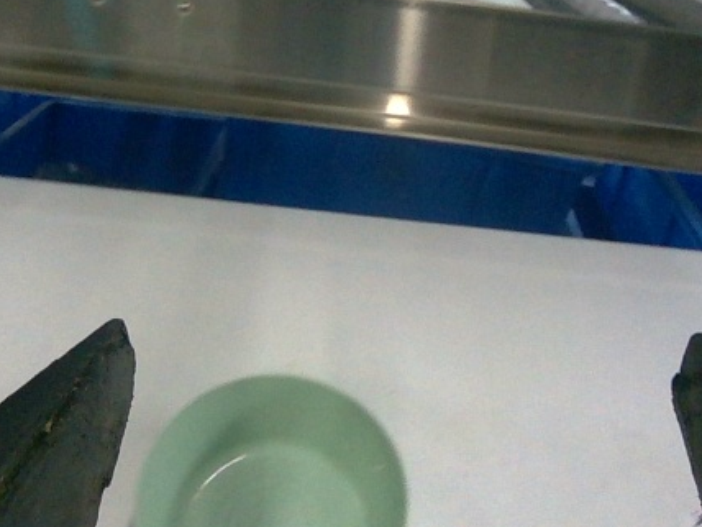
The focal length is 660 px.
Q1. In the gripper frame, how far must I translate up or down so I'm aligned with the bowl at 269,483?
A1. Down 226 millimeters.

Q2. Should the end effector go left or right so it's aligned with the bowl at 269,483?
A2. Left.

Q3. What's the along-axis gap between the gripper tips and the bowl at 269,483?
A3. 142 millimeters.

